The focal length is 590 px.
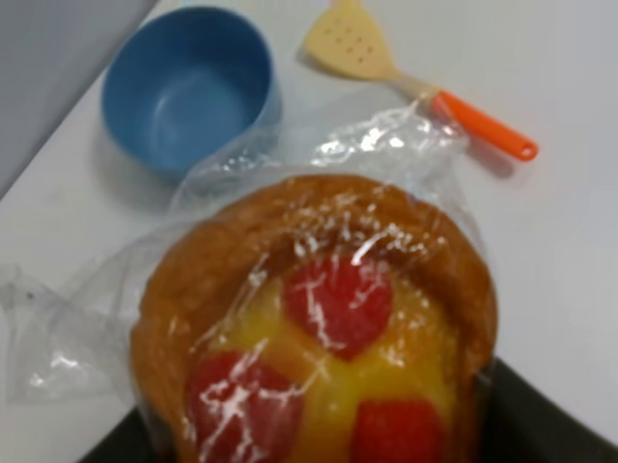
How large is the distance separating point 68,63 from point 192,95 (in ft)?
0.334

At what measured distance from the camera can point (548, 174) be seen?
1.162ft

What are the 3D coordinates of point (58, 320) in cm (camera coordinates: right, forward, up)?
(-15.5, 36.9, -5.8)

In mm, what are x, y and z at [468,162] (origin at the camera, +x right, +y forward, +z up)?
(100, 367, 41)

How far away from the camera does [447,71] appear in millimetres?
393

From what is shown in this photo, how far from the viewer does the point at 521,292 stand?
13.11 inches

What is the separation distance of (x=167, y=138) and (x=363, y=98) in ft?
0.447

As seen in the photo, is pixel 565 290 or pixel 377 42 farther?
pixel 377 42

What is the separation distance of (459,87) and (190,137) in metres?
0.182

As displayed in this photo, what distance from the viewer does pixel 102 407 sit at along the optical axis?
344 millimetres

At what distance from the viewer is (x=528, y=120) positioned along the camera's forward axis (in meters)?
0.369

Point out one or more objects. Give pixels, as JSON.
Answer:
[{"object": "pastry", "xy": [319, 327]}]

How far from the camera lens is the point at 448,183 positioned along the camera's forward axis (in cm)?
35.8

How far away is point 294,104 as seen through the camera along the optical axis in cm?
40.4

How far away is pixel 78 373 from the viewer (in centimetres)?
35.7

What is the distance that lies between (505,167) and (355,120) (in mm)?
100
